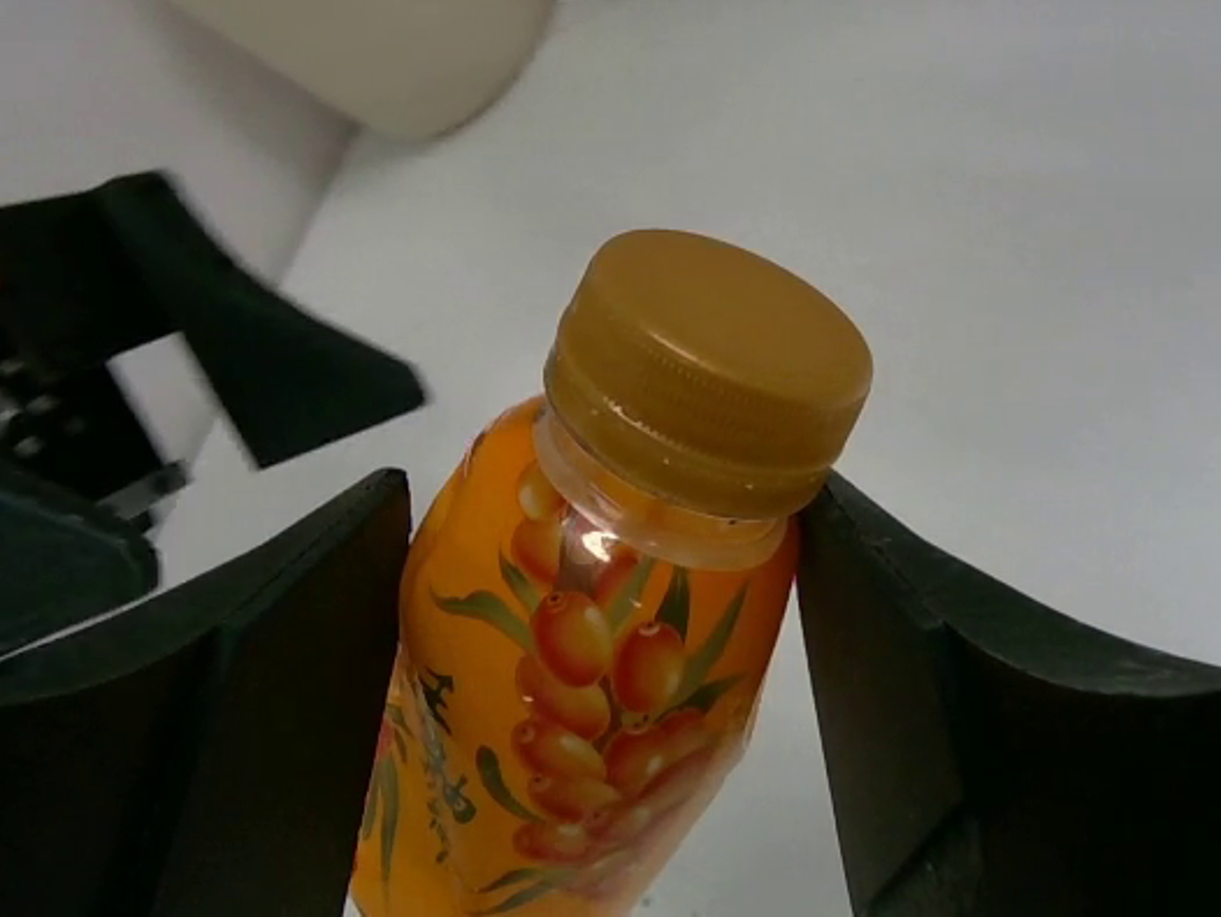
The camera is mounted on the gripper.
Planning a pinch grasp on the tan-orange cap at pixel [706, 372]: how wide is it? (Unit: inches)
The tan-orange cap at pixel [706, 372]: about 1.5 inches.
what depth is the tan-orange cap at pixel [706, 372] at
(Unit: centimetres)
10.4 centimetres, roughly.
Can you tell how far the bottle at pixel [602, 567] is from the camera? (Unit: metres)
0.112 metres.
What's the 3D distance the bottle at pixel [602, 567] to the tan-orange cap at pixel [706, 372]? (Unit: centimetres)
roughly 2.8 centimetres
